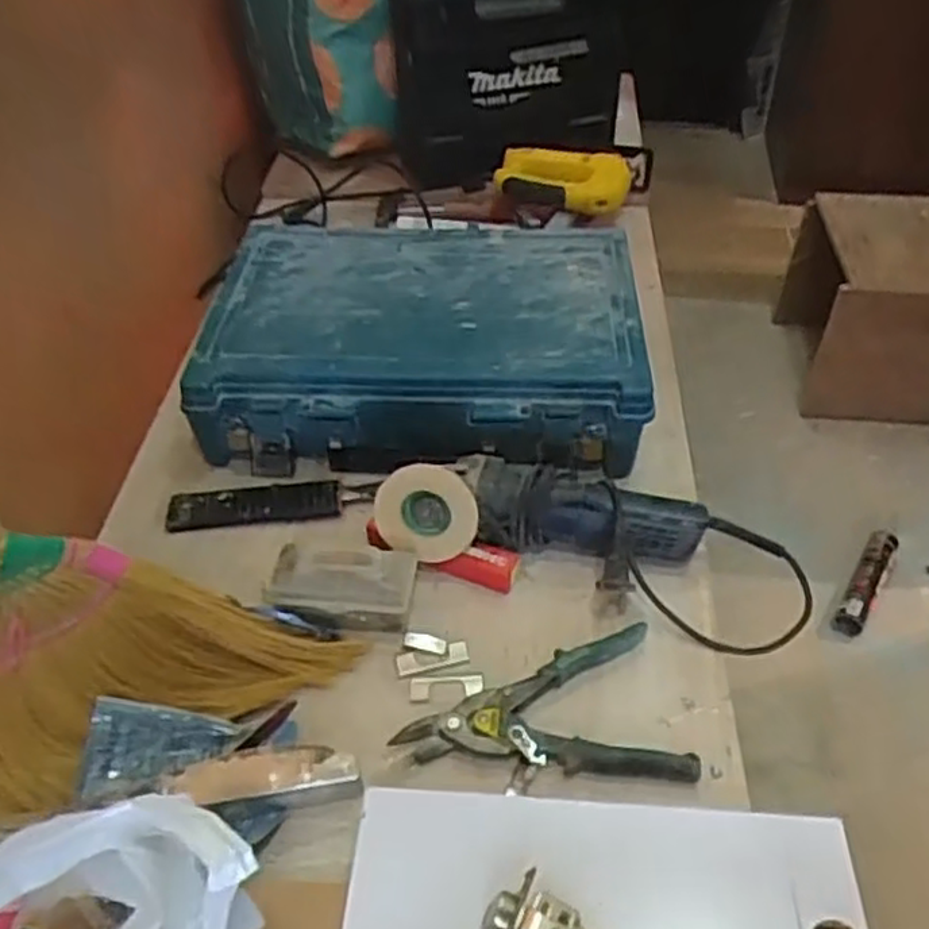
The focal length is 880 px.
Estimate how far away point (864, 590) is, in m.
1.46
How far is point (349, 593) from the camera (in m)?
0.78
